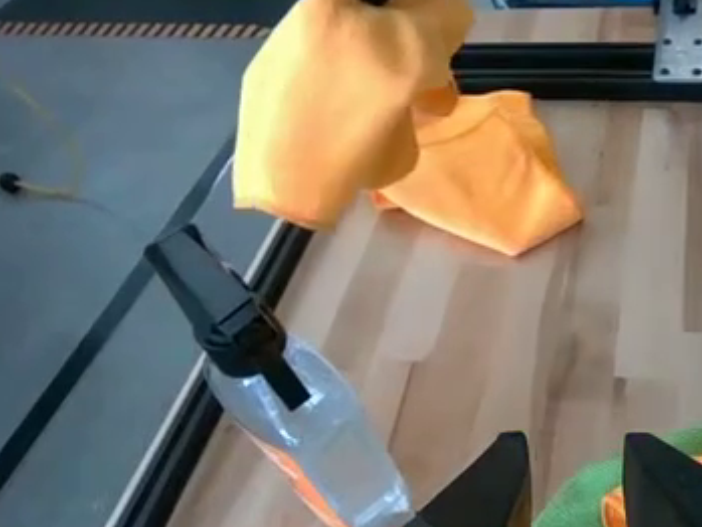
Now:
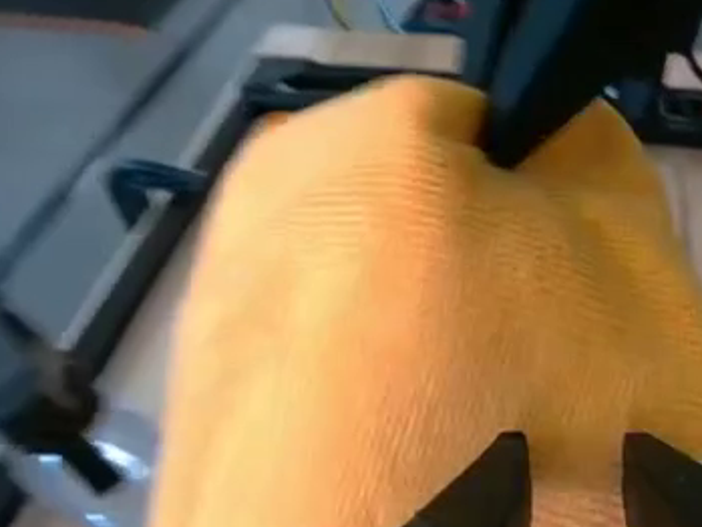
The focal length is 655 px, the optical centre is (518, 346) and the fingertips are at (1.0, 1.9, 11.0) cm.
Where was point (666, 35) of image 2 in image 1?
out of view
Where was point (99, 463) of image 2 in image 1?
[295, 381]
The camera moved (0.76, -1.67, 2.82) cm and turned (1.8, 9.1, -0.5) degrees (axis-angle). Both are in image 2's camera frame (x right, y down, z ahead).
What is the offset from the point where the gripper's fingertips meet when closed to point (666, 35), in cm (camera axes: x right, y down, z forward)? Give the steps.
Match in image 1: out of view, so can't triangulate
Depth by eye ≈ 13.9 cm
Right of the camera = (x − centre x) × depth / focal length = (666 − 518) × 13.9 / 655 = 3.1 cm
Down from the camera = (y − centre y) × depth / focal length = (35 − 346) × 13.9 / 655 = -6.6 cm
From the fingertips = (right, down, depth) − fingertips = (3.1, -6.6, 13.9) − (1.0, 1.9, 11.0) = (2.1, -8.5, 2.9) cm
Between the fingers? no
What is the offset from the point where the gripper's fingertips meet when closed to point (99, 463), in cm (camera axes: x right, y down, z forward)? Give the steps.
Match in image 1: (295, 381)
Lens distortion: small
Without the rotation = (295, 381) rotated by (-1.8, -9.1, 0.5) degrees = (170, 402)
Shift in x = 170 − 99 = 71 px
Pixels from centre = 170 − 518 = -348 px
Depth = (focal length × move right − pixels from centre × move ahead) / shift = (655 × 0.76 − (-348) × 2.82) / 71 = (497.8 − (-981.36)) / 71 = 1479.16 / 71 = 20.8 cm
Right of the camera ≈ -13.5 cm
Down from the camera ≈ 3.8 cm
From the fingertips = (right, down, depth) − fingertips = (-13.5, 3.8, 20.8) − (1.0, 1.9, 11.0) = (-14.5, 1.9, 9.8) cm
Between the fingers? no
